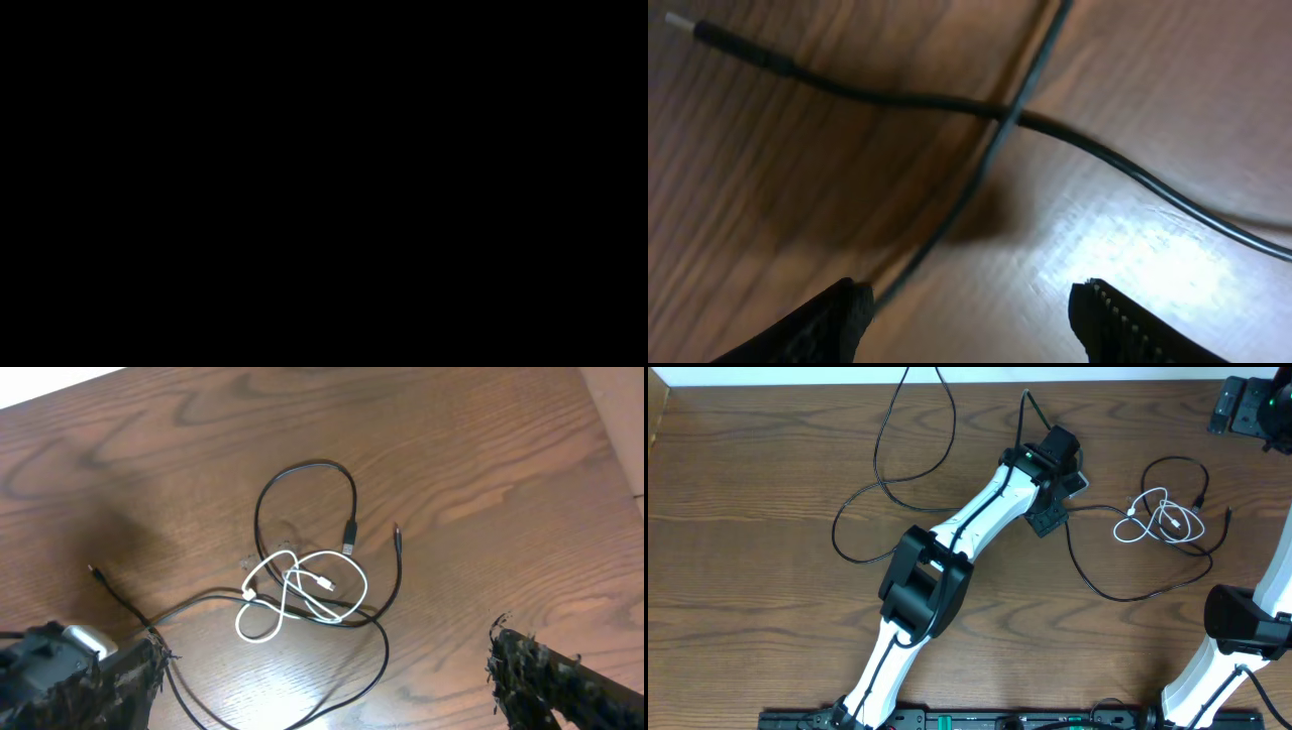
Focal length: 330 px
**Question:** Which vertical adjustment, up or down in the camera picture, aims the jaws straight at the metal-tipped plug near (684, 24)?
**Answer:** Looks like up.

**Question:** In this wrist-cam shot, is the metal-tipped plug near (684, 24) on the left or the right side of the fingers?
**Answer:** It's left for the metal-tipped plug near (684, 24).

**Question:** What's the along-axis gap between the gripper tips and the metal-tipped plug near (684, 24)?
**Answer:** 5.8 centimetres.

